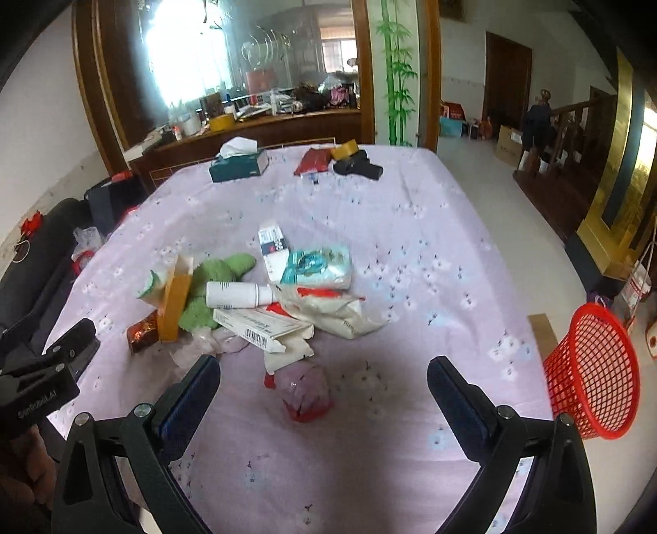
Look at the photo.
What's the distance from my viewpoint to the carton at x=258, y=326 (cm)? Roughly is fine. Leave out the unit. 22
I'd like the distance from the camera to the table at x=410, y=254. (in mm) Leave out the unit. 348
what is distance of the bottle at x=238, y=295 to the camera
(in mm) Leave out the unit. 271
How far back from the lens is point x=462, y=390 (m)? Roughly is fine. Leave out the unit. 0.08
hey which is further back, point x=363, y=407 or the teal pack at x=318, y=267 teal pack at x=318, y=267
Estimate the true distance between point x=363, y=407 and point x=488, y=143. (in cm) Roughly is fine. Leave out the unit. 446
